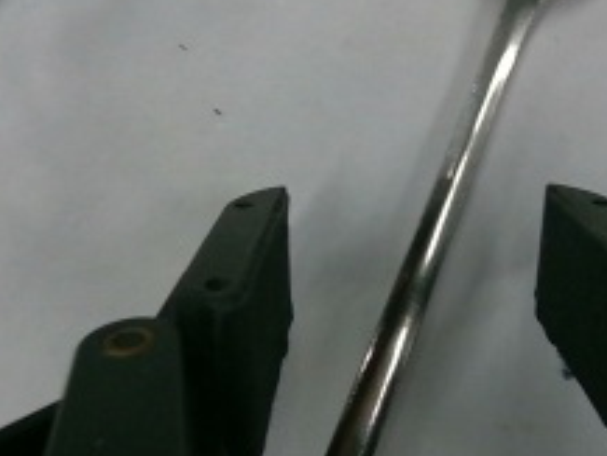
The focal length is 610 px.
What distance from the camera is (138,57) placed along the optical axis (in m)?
0.121

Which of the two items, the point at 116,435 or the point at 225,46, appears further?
the point at 225,46

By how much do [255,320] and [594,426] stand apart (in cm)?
8.0

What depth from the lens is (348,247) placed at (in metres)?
0.119

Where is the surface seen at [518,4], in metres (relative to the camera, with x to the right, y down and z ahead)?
(0.040, -0.041, 0.106)

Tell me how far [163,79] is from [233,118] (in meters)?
0.016

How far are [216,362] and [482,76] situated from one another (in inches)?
2.93

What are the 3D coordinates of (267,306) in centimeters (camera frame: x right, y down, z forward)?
(-0.5, 1.0, 8.2)

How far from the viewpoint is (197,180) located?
12.2 cm

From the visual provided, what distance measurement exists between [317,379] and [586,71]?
79 millimetres

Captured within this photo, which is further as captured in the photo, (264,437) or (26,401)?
(26,401)

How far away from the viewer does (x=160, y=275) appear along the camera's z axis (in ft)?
0.413

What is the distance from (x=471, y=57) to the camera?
0.111 m

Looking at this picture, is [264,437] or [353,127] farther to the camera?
[353,127]

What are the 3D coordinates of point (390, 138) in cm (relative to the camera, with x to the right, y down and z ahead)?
(1.7, -1.7, 11.5)

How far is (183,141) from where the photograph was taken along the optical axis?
122 millimetres

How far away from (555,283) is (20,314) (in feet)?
0.344

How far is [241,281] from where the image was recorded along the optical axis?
7.3 cm

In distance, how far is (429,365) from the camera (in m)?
0.120

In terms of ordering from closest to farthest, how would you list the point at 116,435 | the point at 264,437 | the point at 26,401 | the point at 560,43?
the point at 116,435 → the point at 264,437 → the point at 560,43 → the point at 26,401

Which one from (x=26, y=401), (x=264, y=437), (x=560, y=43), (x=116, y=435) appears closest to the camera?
(x=116, y=435)

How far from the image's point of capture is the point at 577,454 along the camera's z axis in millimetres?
117

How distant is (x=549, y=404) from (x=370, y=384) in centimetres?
3.5
